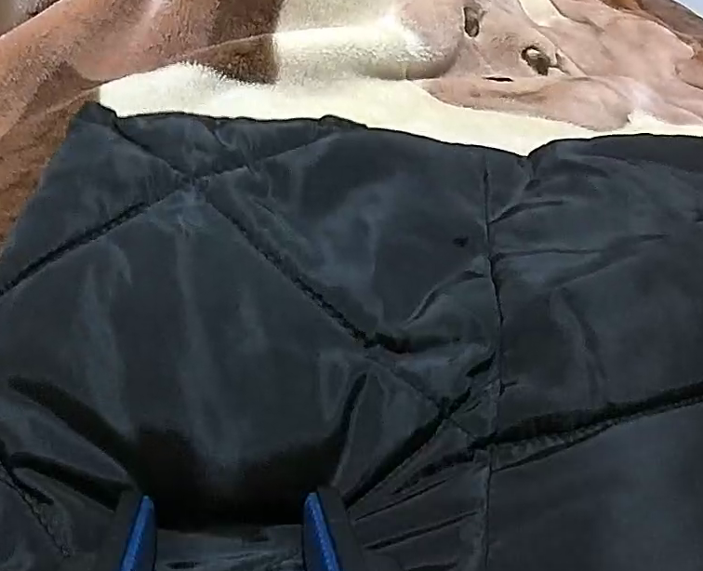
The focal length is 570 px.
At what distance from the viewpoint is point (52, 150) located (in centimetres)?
29.9

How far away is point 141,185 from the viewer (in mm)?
146

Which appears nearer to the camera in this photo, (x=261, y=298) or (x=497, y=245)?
(x=261, y=298)

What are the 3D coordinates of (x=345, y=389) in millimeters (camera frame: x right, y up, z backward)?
(-1, -23, -126)

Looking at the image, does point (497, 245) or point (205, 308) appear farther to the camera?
point (497, 245)

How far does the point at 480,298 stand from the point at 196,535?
9.2cm

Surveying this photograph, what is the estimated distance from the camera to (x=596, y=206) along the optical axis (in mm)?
172

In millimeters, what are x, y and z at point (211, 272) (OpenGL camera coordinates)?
(-33, 3, -133)

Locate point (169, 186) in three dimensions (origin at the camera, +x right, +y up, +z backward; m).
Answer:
(-0.048, 0.027, -0.147)

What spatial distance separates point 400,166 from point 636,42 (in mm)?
670

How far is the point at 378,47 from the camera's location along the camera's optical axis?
0.418 metres

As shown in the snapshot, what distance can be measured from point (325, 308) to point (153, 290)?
41mm

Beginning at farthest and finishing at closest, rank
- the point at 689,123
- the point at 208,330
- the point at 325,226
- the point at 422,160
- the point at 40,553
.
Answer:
the point at 689,123, the point at 422,160, the point at 325,226, the point at 208,330, the point at 40,553

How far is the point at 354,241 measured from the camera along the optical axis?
0.148 meters

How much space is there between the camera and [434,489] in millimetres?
126

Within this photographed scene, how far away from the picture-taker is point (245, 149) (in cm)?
16.1

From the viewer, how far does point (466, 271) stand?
15.3 centimetres

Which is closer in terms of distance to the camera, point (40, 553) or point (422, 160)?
point (40, 553)

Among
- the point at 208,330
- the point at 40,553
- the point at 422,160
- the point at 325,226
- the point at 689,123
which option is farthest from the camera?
the point at 689,123

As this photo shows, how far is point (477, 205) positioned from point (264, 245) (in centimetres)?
6.7

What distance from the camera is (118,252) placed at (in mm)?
132

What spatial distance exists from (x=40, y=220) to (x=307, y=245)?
0.073 metres

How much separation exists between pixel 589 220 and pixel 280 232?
3.77 inches
